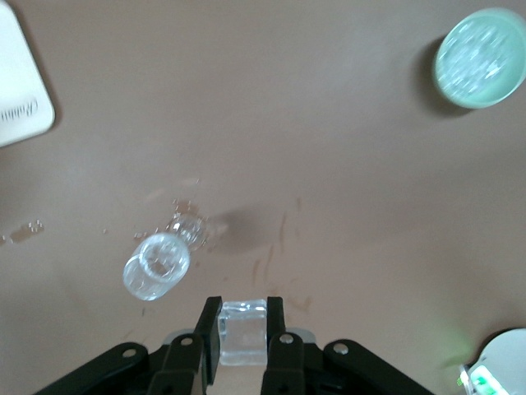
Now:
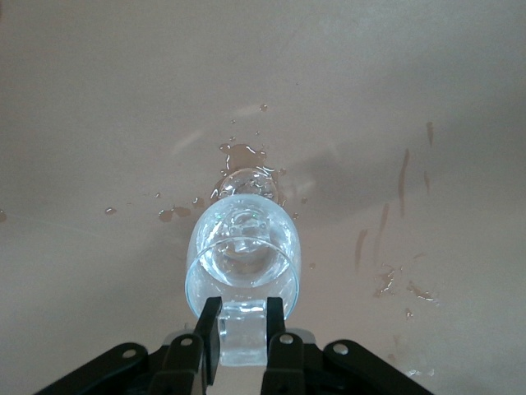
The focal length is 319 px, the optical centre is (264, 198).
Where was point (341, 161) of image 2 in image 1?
[244, 216]
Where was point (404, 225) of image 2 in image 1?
[284, 259]
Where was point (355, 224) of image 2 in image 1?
[252, 255]
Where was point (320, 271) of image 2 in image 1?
[230, 283]
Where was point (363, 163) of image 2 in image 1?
[257, 218]
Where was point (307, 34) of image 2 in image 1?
[225, 142]
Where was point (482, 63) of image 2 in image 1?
[328, 167]
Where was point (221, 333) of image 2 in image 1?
moved
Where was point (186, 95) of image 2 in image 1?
[155, 170]
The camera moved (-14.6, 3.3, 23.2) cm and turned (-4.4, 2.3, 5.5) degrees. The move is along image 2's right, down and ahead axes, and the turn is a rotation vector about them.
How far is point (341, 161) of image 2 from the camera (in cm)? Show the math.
Match in image 1: (244, 216)
Lens distortion: small
With the camera's turn undone = (244, 216) rotated by (4.4, -2.3, -5.5) degrees = (232, 194)
Parallax in x = 232 - 341 = -109 px
Pixels from centre = 232 - 264 = -32 px
Depth = (focal length · move right - pixels from centre · move ahead) / parallax = (319 · (-14.6) - (-32) · 23.2) / (-109) = (-4657.4 - (-742.4)) / (-109) = -3915 / (-109) = 35.9 cm
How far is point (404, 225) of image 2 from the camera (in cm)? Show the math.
Match in image 1: (284, 259)
Lens distortion: small
With the camera's turn undone = (284, 259) rotated by (4.4, -2.3, -5.5) degrees = (276, 232)
Parallax in x = 276 - 404 = -128 px
Pixels from centre = 276 - 264 = 12 px
Depth = (focal length · move right - pixels from centre · move ahead) / parallax = (319 · (-14.6) - 12 · 23.2) / (-128) = (-4657.4 - 278.4) / (-128) = -4935.8 / (-128) = 38.6 cm
